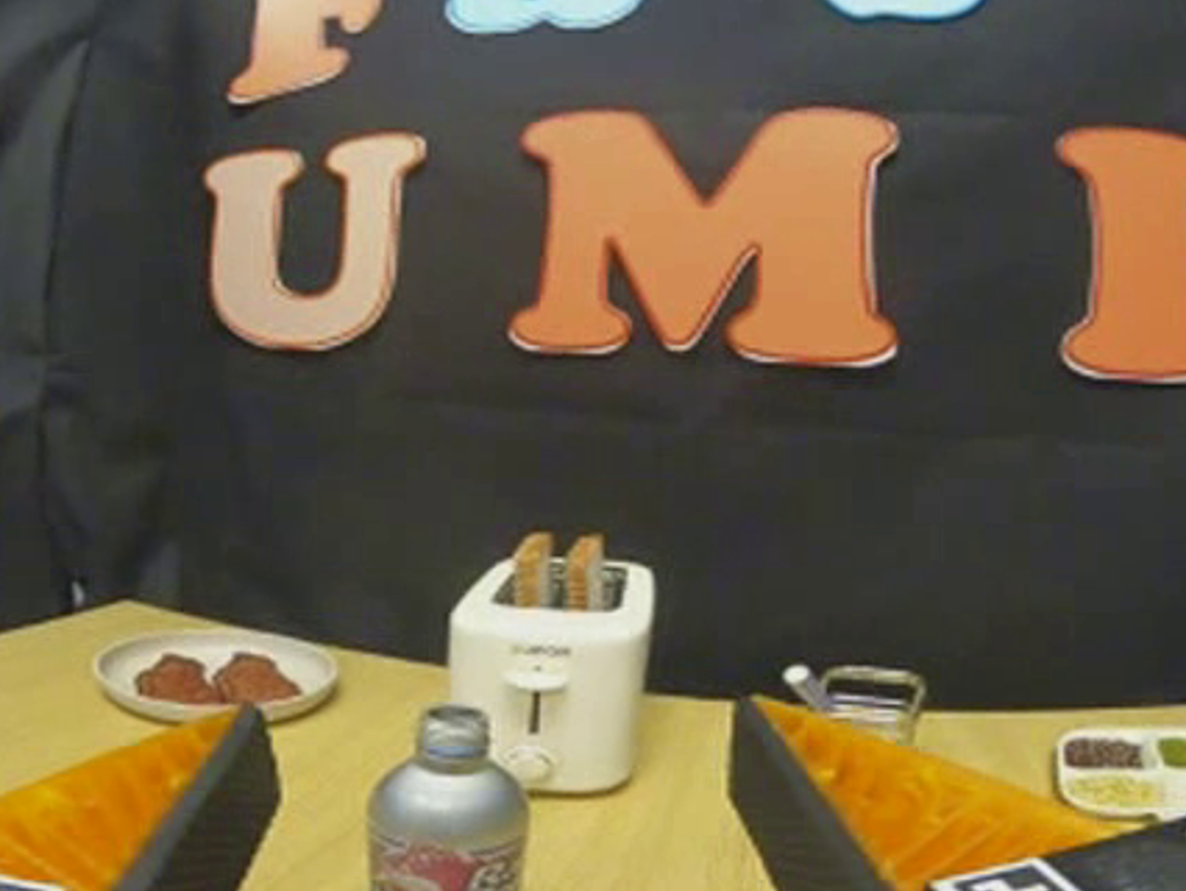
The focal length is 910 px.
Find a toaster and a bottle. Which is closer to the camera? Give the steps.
Toaster: at (544, 655), depth ≈ 55.3 cm
Bottle: at (444, 817), depth ≈ 34.2 cm
Comparison: 34.2 < 55.3
Closer to the camera: bottle
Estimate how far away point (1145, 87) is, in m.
0.660
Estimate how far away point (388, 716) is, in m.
0.773
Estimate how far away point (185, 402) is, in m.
1.077
